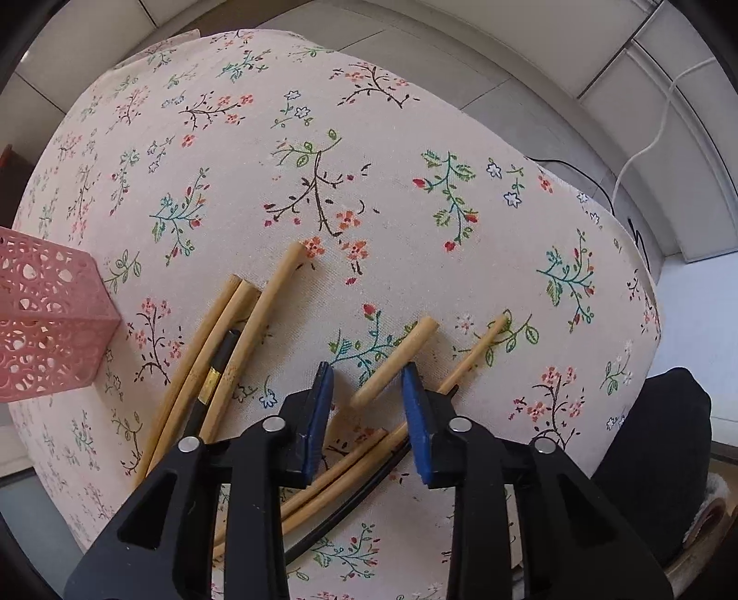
The distance between the camera and the spot at (262, 443) comes out to 6.7cm.
The spot at (351, 377) sits 12.4cm from the camera.
The floral tablecloth at (369, 161) appears at a camera distance of 13.1cm.
The distance from the camera to the short thick bamboo stick at (397, 360) is 11.7cm.
From the viewpoint of this photo, the thin chopstick at (475, 356) is 12.2cm away.
The spot at (491, 197) sits 13.0cm from the camera.
